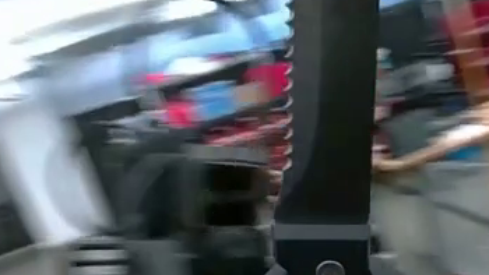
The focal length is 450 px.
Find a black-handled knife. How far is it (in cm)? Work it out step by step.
Pixel: (323, 155)
Endpoints: (281, 194), (369, 198)
Span in the image = sqrt((369 - 281)^2 + (198 - 194)^2) = 88 px
Real span ≈ 1.7 cm
Distance = focal length * real span / span in the image = 450 * 1.7 / 88 = 8.7 cm
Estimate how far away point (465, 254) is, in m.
2.877
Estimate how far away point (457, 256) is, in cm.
289.3
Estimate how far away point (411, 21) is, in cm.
417.5
